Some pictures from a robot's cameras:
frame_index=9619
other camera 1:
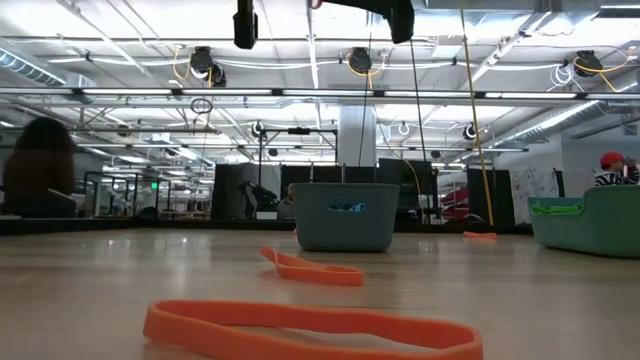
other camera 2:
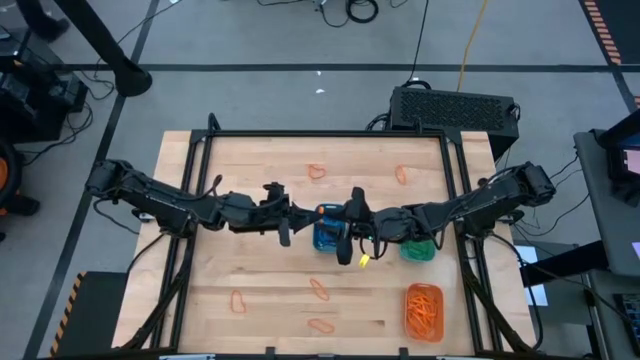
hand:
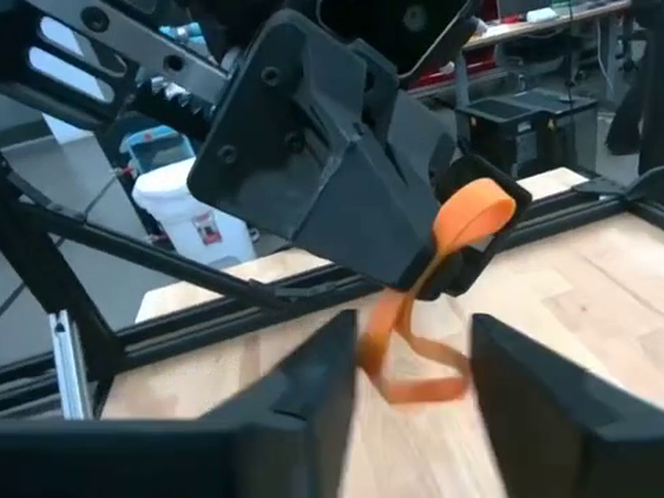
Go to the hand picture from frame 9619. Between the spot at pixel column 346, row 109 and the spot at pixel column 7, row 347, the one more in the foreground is the spot at pixel column 346, row 109.
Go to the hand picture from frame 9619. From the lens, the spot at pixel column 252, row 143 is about 5.1 inches away.
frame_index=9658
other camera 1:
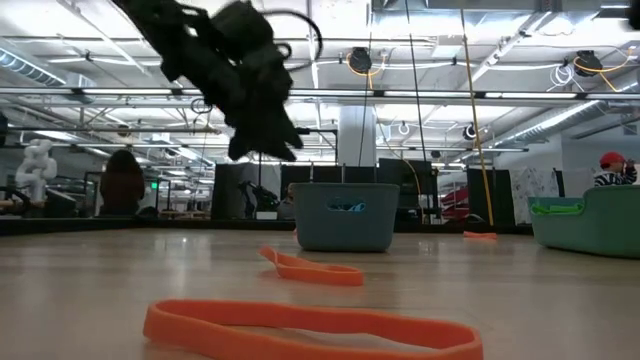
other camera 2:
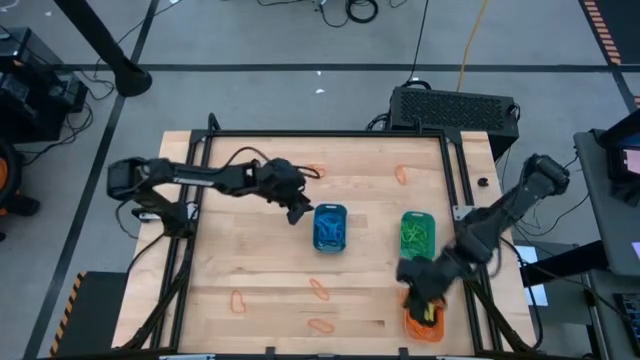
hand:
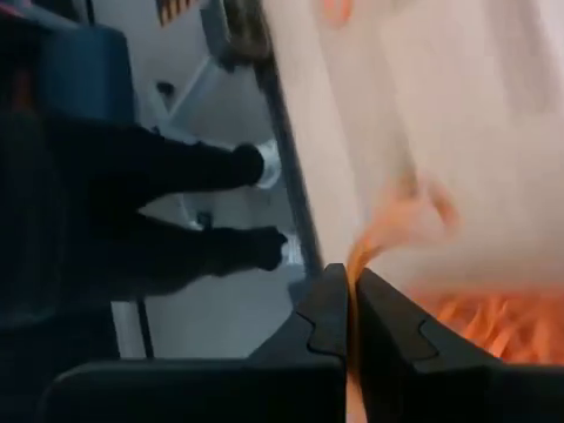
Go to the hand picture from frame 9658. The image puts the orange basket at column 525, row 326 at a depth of 7.8 inches.
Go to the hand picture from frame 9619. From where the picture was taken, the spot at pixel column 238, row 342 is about 22.7 inches away.
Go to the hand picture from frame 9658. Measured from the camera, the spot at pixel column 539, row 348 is 7.7 inches away.
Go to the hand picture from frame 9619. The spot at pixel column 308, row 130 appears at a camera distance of 5.1 inches.
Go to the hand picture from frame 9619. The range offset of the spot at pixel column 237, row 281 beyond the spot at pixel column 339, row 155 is 17.9 inches.
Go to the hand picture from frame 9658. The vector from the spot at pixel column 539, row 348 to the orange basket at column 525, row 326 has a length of 0.5 inches.
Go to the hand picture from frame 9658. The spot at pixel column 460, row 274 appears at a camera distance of 9.5 inches.
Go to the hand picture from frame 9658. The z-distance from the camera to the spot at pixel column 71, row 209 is 27.8 inches.
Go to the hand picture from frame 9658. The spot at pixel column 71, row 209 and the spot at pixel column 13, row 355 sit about 52.5 inches from each other.
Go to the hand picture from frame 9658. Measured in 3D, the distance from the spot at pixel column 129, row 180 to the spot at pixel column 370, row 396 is 32.9 inches.
